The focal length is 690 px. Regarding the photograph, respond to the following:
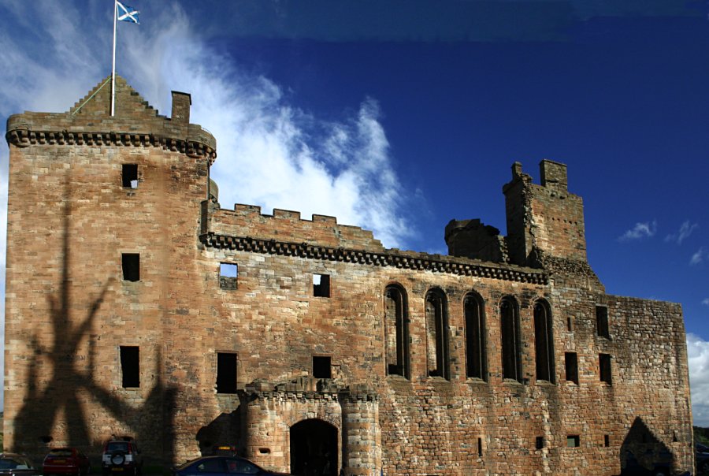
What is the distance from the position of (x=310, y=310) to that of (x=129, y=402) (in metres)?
8.12

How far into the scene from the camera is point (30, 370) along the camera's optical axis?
83.6ft

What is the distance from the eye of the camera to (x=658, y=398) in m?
37.0

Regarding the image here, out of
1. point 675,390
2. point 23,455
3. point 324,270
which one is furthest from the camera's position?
point 675,390

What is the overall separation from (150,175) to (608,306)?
24385mm

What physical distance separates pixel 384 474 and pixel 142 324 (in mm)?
11925

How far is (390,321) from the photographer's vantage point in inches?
1264

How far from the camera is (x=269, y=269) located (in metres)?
29.0

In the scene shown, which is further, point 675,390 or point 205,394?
point 675,390

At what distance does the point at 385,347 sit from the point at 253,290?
7.00m

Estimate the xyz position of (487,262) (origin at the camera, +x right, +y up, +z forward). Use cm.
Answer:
(661, -124, 3416)

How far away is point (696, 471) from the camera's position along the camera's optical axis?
3856 cm

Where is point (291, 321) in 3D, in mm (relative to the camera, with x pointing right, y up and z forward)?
(-2639, -3503, 28922)

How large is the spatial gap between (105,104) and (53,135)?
257cm

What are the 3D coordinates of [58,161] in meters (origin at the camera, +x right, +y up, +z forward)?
(-11.85, 3.08, 27.50)

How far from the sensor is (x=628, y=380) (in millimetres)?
36312

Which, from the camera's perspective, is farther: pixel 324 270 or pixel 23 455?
pixel 324 270

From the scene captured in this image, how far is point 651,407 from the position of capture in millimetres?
36625

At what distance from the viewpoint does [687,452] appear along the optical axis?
37.0 meters

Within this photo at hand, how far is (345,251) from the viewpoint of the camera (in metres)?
30.6

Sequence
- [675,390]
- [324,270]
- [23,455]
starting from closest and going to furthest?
1. [23,455]
2. [324,270]
3. [675,390]

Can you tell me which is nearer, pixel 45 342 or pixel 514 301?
pixel 45 342

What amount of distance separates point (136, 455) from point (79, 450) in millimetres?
2447
